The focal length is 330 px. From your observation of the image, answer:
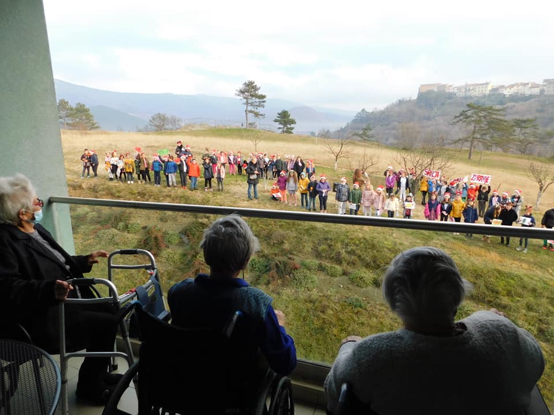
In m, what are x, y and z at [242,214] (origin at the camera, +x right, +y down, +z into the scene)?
(-0.16, 0.03, 1.56)

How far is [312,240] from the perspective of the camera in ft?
7.29

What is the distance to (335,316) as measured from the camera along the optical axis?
1.88 metres

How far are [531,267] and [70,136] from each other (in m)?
27.1

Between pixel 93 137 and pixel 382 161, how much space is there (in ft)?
70.9

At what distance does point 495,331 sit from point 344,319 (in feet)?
4.34

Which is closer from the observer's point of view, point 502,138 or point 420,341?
point 420,341

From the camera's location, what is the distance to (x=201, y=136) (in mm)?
28344

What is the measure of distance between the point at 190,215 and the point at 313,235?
0.80 metres

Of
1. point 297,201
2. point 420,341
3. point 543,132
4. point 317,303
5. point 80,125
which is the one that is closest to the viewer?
point 420,341

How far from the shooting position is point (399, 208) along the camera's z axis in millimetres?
17641

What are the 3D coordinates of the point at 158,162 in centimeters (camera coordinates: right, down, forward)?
(-746, -281, 2103)

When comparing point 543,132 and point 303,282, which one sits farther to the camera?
point 543,132

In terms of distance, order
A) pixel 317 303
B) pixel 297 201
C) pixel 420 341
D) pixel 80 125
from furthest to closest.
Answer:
pixel 80 125, pixel 297 201, pixel 317 303, pixel 420 341

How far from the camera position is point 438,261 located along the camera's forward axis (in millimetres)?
663

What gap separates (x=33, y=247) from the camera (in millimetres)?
1283

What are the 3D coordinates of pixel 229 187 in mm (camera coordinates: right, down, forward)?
(-2852, -1207, 20266)

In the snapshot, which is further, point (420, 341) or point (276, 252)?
point (276, 252)

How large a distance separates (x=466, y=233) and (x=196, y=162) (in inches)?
779

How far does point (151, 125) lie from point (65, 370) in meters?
31.5

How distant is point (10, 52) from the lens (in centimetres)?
206

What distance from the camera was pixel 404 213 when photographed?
17.1m

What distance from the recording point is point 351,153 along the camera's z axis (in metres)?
25.0
